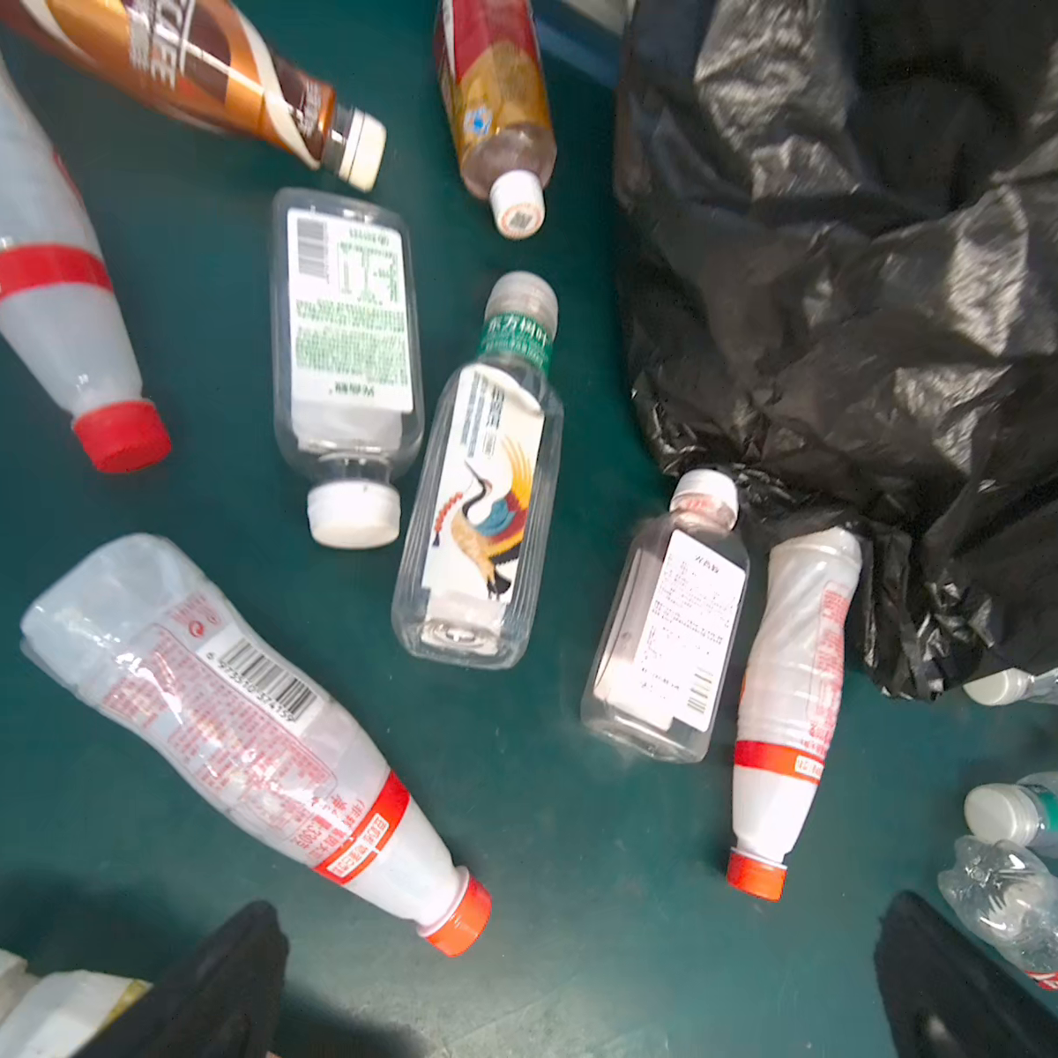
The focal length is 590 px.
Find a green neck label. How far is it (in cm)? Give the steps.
Location: (517, 336)
Edges: (483, 332), (552, 347)
Span in the image = √((552 − 483)² + (347 − 332)²) = 71 px
True span ≈ 3.7 cm
Distance from the camera = focal length × true span / span in the image = 590 × 3.7 / 71 = 30.7 cm
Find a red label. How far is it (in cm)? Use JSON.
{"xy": [18, 270], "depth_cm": 22.1}
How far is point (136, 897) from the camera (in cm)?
23.0
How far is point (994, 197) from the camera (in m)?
0.179
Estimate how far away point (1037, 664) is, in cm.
31.6
